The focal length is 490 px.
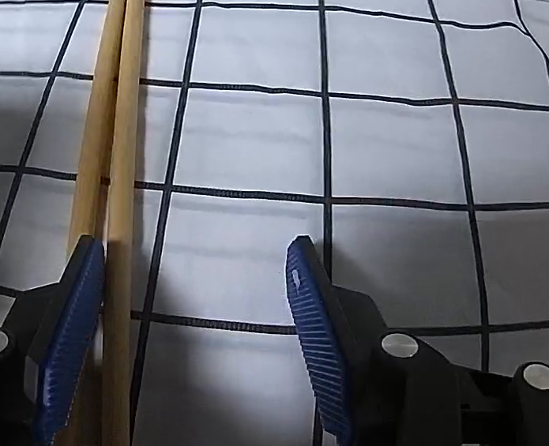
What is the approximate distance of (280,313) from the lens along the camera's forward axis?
0.129 meters

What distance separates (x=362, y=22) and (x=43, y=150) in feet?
0.408

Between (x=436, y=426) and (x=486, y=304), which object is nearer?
(x=436, y=426)

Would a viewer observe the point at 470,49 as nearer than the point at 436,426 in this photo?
No

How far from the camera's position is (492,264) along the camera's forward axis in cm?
13.8

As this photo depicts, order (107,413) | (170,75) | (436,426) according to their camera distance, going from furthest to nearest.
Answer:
(170,75)
(107,413)
(436,426)

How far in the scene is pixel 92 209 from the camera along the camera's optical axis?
131 millimetres

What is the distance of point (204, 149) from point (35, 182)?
0.175 feet

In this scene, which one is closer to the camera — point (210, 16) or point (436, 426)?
point (436, 426)

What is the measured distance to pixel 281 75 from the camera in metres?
0.159

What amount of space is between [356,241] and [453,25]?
10.1cm

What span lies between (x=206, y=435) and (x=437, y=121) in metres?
0.120

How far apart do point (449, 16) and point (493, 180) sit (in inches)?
2.90

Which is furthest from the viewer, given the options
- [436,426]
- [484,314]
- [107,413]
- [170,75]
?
[170,75]

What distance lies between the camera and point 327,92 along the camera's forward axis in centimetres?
15.8

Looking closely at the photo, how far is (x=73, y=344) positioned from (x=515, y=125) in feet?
0.506

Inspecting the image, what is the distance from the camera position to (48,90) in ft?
0.485

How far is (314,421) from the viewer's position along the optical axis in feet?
0.387

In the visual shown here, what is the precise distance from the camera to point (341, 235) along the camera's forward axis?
13.9 cm

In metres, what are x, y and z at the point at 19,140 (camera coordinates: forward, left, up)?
(0.139, 0.082, 0.025)

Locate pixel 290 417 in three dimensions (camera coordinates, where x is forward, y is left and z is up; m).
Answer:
(0.118, -0.005, -0.050)

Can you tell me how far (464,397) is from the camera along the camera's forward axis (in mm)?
78

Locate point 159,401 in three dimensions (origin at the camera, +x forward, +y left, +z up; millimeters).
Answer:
(116, 27, -46)
